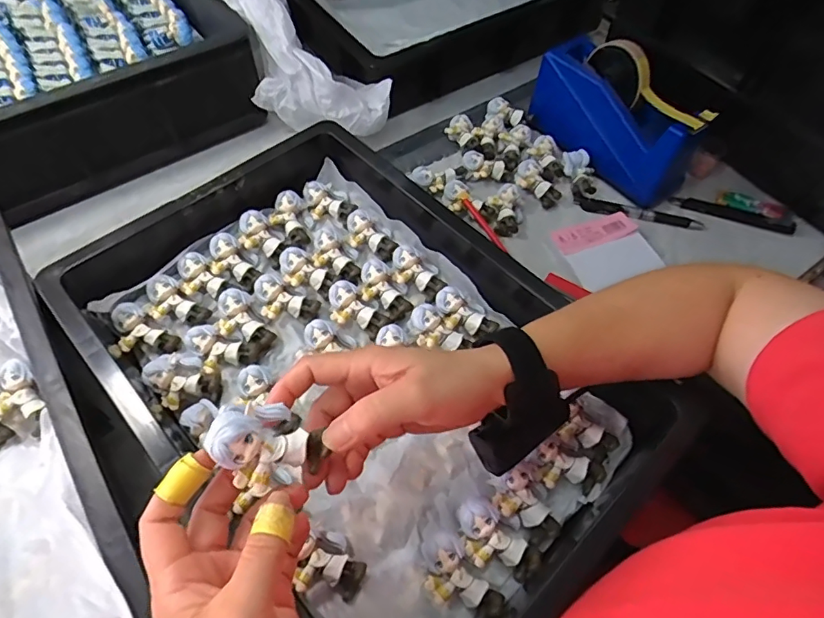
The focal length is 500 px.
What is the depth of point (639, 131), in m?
0.525
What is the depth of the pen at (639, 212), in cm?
54.5
